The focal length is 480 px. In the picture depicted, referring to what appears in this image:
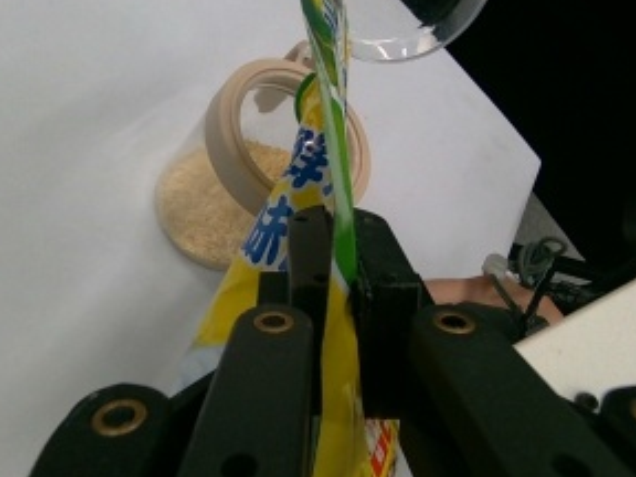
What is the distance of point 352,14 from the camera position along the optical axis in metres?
0.23

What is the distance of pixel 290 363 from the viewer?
0.07 metres

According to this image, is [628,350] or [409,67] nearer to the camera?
[628,350]

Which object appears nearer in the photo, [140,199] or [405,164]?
[140,199]

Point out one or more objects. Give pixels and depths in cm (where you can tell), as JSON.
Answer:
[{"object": "clear lid", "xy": [418, 18]}, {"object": "jar", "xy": [244, 179], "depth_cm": 19.4}]

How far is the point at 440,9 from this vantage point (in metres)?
0.22

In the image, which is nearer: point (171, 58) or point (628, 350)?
point (628, 350)

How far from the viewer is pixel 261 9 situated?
14.06 inches

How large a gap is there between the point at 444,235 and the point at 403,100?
12.1 cm

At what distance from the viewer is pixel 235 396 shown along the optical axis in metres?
0.06

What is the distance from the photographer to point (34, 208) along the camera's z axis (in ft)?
0.74

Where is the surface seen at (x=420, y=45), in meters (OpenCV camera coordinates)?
(0.047, -0.089, 0.224)

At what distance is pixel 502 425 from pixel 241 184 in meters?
0.16

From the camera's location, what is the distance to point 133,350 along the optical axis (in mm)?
232

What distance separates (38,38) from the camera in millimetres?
253

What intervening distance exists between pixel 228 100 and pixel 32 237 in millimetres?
118

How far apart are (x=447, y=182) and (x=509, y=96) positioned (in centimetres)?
83.7

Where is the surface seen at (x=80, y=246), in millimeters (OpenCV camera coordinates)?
(-120, 4, 233)
